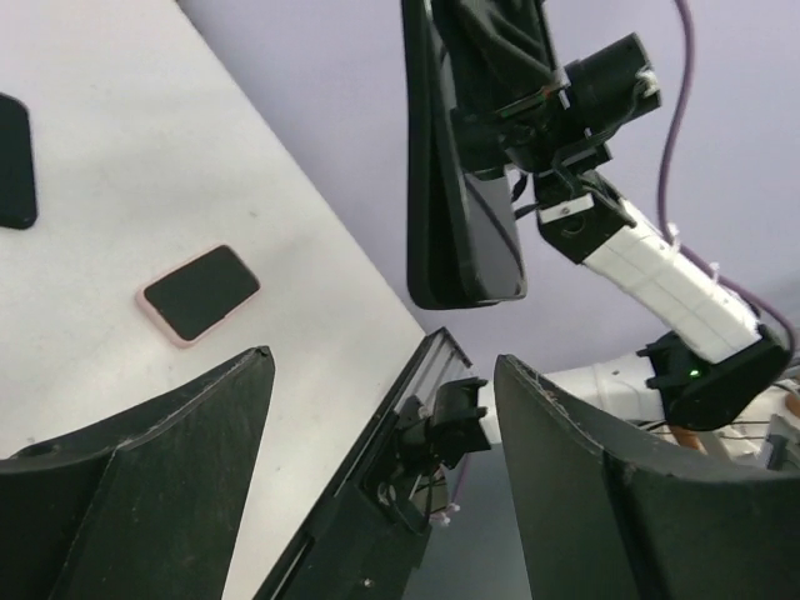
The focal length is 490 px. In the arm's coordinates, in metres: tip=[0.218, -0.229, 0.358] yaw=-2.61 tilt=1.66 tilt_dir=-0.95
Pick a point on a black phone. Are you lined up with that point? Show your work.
Black phone: pixel (190, 299)
Where the gripper would land, going straight down: (5, 597)
Error right in the image: about 0.019 m
Error up in the image: about 0.283 m
Image right, in the arm's axes = (cos(yaw), sin(yaw)) = (cos(-2.61), sin(-2.61)) = (-0.862, -0.507)
Image up, in the arm's axes = (-sin(yaw), cos(yaw)) = (0.507, -0.862)
Move = error right * image right + error up * image up = 0.019 * (-0.862, -0.507) + 0.283 * (0.507, -0.862) = (0.127, -0.254) m
Target = tip + move = (0.218, -0.229) + (0.127, -0.254) = (0.345, -0.483) m
Length of the move = sqrt(0.127^2 + (-0.254)^2) = 0.284 m
Lined up (within 0.02 m)? 0.284 >= 0.02, so no
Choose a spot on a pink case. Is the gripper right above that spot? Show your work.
Pink case: pixel (148, 309)
Where the gripper would land, going straight down: (5, 597)
Error right in the image: about -0.012 m (measured in the arm's xy plane; from this camera angle, the point appears right of the landing spot)
Error up in the image: about 0.247 m
Image right, in the arm's axes = (cos(yaw), sin(yaw)) = (cos(-2.61), sin(-2.61)) = (-0.862, -0.507)
Image up, in the arm's axes = (-sin(yaw), cos(yaw)) = (0.507, -0.862)
Move = error right * image right + error up * image up = -0.012 * (-0.862, -0.507) + 0.247 * (0.507, -0.862) = (0.136, -0.207) m
Target = tip + move = (0.218, -0.229) + (0.136, -0.207) = (0.354, -0.436) m
Length of the move = sqrt(0.136^2 + (-0.207)^2) = 0.248 m
Lined up (within 0.02 m)? 0.248 >= 0.02, so no
